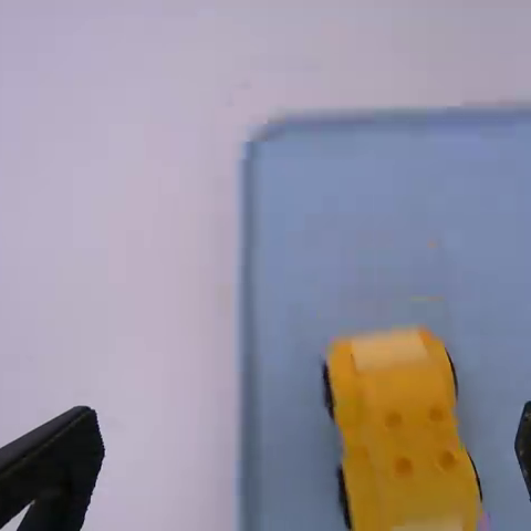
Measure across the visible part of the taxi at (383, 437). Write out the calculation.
Actual size ≈ 4.6 cm
Edge pixels: (342, 444), (455, 426)
Size in pixels = √((455 - 342)² + (444 - 426)²) = 114 px
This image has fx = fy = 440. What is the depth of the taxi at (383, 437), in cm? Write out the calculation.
Distance = focal length · actual size / size in pixels = 440 · 4.6 / 114 = 17.8 cm
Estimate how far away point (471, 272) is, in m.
0.24
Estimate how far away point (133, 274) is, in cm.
25.3
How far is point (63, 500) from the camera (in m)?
0.08
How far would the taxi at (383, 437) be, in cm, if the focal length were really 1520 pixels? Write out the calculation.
Distance = focal length · actual size / size in pixels = 1520 · 4.6 / 114 = 61.3 cm
